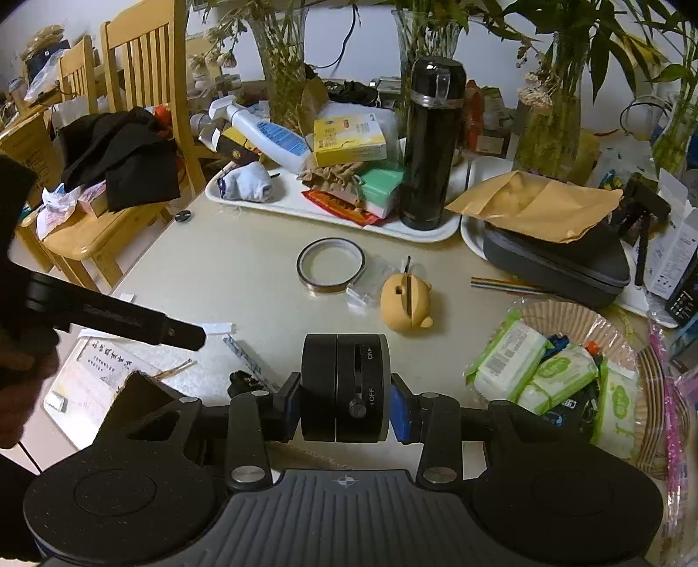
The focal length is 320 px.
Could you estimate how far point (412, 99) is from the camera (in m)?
0.32

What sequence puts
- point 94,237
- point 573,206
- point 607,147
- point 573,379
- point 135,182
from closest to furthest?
point 573,379 < point 573,206 < point 607,147 < point 94,237 < point 135,182

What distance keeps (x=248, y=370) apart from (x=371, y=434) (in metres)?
0.24

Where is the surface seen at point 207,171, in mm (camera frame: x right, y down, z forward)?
(-480, -456, 998)

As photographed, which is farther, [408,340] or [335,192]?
[335,192]

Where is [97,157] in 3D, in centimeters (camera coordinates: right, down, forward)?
(-62.1, -36.4, 58.0)

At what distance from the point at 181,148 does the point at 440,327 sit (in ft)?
2.48

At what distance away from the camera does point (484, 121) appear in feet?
2.16

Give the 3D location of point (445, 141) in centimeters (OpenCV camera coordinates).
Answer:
(11.8, -19.2, 34.2)

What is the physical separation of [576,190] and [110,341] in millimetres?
634

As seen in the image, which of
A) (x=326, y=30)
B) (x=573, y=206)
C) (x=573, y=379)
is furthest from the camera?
(x=326, y=30)

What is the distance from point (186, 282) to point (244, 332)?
13.1 cm

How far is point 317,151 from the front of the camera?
0.41 metres

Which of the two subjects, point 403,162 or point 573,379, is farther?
point 403,162

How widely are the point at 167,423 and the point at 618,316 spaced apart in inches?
19.92

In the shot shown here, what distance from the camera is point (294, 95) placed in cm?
50.8

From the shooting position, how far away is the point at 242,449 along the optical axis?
0.07 metres

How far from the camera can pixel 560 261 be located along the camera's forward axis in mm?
315

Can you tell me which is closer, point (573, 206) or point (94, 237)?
point (573, 206)

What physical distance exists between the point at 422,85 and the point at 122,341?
484mm

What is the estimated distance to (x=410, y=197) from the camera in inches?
16.82

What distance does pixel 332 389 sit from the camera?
0.13 m

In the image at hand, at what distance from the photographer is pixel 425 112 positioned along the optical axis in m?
0.32
